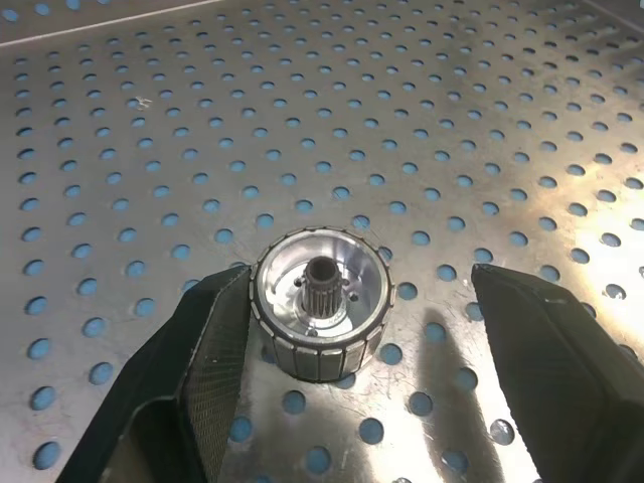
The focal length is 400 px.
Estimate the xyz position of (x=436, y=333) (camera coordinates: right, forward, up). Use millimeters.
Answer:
(33, 115, -26)

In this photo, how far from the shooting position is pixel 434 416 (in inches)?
4.04

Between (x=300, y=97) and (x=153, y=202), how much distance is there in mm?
82

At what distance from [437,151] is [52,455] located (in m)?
0.158

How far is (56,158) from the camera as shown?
155 millimetres

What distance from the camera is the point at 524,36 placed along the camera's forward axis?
21.5 cm

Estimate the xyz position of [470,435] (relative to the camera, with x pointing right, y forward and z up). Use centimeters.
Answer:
(3.8, 10.0, -4.9)

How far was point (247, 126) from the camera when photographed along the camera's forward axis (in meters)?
0.168

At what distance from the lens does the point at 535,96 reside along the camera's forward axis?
0.601ft

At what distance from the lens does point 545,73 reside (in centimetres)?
19.4

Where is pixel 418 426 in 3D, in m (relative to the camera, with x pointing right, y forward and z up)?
(0.024, 0.100, -0.047)

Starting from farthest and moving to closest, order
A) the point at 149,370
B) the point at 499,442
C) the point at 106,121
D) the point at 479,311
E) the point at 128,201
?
the point at 106,121 > the point at 128,201 > the point at 479,311 > the point at 499,442 > the point at 149,370

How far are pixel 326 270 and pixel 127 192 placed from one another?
3.56 inches

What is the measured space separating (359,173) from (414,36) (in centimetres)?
11.1

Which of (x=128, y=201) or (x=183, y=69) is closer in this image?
(x=128, y=201)

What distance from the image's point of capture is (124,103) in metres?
0.176

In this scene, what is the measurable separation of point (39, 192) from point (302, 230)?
0.342 feet

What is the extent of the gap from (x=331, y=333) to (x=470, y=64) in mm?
166

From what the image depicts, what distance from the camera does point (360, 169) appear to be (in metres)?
0.154

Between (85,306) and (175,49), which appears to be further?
(175,49)

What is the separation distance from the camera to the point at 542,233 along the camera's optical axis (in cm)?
13.7

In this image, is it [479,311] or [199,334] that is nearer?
[199,334]

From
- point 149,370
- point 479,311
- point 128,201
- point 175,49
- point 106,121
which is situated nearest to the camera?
point 149,370
